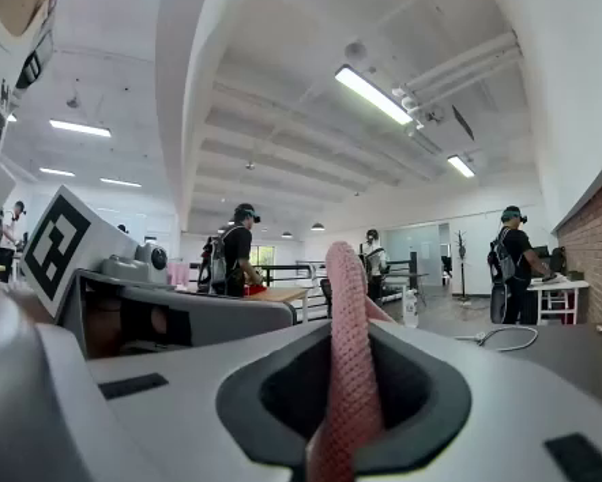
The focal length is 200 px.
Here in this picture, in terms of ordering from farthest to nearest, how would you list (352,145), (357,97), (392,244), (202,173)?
(392,244), (202,173), (352,145), (357,97)

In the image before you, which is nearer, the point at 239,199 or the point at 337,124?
the point at 337,124

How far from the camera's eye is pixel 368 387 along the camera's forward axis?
72 millimetres

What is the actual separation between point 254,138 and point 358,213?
12.260ft

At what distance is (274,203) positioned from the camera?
6345 millimetres

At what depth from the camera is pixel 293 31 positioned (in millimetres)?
1623

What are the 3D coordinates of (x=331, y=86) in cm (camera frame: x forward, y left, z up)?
(242.4, -34.1, 219.6)

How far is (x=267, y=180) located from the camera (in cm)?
573.3

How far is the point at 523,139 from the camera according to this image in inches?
83.37

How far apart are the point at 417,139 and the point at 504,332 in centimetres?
289.6

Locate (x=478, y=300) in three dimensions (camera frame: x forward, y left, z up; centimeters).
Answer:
(384.1, -429.5, -164.3)

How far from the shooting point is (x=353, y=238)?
6.01 m

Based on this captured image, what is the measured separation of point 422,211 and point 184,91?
19.708 feet

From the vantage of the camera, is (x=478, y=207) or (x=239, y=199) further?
(x=239, y=199)

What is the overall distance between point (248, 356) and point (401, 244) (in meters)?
6.45

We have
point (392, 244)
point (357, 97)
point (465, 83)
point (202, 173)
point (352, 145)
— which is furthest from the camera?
point (392, 244)

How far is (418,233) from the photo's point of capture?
5.44 metres

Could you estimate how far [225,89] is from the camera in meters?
2.56

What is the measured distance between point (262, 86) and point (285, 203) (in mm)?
4012

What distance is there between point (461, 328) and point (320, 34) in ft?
9.52

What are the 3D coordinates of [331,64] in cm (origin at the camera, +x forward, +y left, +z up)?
(199.3, -27.1, 217.8)

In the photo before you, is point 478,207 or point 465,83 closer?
point 465,83

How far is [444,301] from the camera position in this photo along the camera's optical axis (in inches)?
172.96
